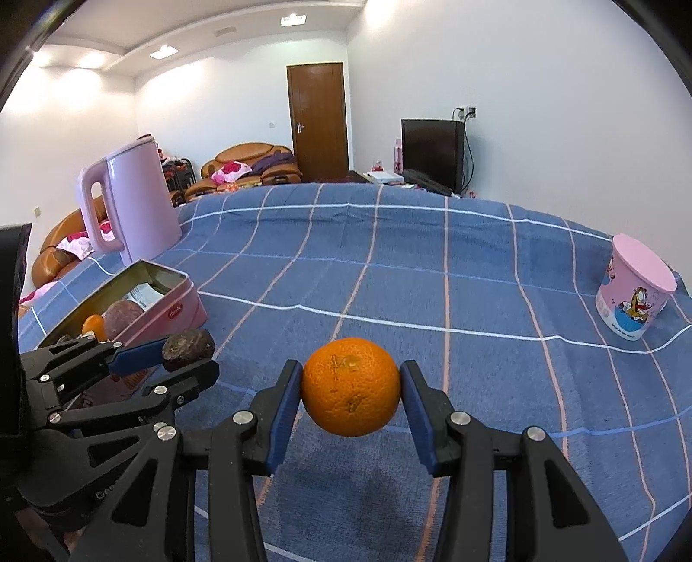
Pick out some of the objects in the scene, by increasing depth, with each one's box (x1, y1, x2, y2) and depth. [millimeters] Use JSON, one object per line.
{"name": "pink metal box", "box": [39, 260, 207, 408], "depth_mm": 203}
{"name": "black television", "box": [402, 119, 465, 195], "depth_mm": 1464}
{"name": "pink floral pillow", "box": [210, 161, 252, 185], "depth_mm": 2902}
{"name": "brown leather sofa", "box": [185, 142, 302, 202], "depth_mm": 3176}
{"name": "brown wooden door", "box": [287, 63, 349, 182], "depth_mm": 3248}

